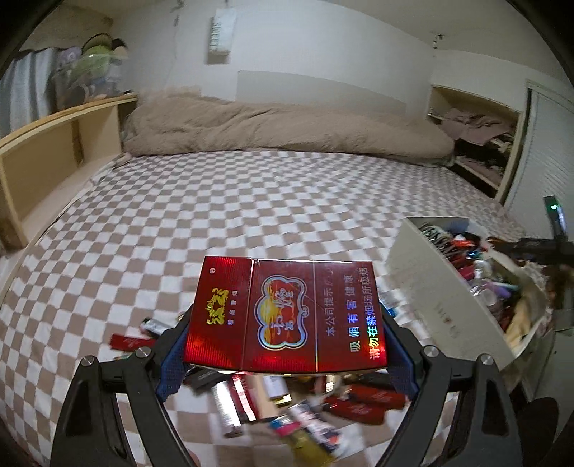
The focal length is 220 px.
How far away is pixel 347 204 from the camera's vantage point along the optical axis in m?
0.595

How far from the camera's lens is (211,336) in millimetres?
83

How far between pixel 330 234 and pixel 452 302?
292 millimetres

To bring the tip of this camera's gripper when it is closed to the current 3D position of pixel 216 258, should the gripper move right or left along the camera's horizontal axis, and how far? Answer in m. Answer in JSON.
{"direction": "left", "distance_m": 0.033}

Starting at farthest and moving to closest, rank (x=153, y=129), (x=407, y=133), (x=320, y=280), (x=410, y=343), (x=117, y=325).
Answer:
(x=407, y=133) > (x=153, y=129) > (x=117, y=325) > (x=320, y=280) > (x=410, y=343)

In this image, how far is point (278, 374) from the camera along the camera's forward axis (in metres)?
0.077

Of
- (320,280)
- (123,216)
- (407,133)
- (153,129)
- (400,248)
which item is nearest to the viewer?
(320,280)

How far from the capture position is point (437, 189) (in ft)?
2.700

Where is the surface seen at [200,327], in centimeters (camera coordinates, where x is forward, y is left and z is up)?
(8.5, 3.6, -3.5)

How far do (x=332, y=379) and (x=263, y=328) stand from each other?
198mm

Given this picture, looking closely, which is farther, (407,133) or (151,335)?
(407,133)

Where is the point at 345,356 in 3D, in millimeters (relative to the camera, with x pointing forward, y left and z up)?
(79, -25, -44)

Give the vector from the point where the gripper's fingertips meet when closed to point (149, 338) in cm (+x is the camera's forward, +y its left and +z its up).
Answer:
(10.7, 18.3, -8.9)

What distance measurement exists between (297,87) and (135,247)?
1.193 meters

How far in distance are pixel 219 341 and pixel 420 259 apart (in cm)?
33.6

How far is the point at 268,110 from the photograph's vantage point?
3.133 ft

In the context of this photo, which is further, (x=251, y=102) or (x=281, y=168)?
(x=251, y=102)

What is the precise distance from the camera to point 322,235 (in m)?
0.468

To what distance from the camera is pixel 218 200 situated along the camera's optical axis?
55.8 cm

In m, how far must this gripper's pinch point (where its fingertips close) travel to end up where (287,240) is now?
0.320

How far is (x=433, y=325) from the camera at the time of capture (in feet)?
0.903

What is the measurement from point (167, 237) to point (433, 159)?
1427 millimetres

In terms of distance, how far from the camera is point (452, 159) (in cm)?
107.9

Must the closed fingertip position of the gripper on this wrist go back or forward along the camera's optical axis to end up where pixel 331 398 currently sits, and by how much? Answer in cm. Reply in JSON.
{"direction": "forward", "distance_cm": 7.3}

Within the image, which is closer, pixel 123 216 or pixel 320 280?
pixel 320 280

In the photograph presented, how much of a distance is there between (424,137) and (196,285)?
1.410 meters

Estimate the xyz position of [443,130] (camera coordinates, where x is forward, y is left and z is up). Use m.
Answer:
(1.091, -1.120, 0.819)
